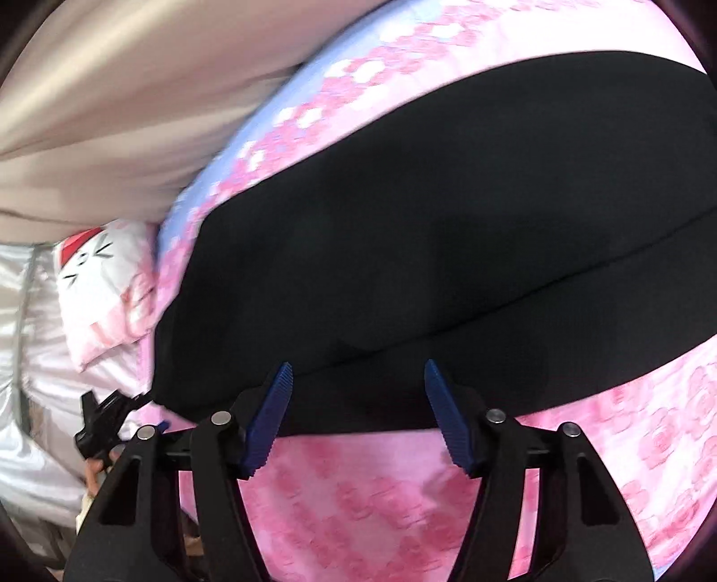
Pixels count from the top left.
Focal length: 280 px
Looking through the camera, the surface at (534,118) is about 0.128 m away.
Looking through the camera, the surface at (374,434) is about 0.154 m away.
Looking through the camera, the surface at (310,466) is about 0.176 m away.
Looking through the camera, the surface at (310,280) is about 0.196 m away.
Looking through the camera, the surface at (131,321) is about 0.529 m away.
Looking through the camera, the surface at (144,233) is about 0.568 m away.
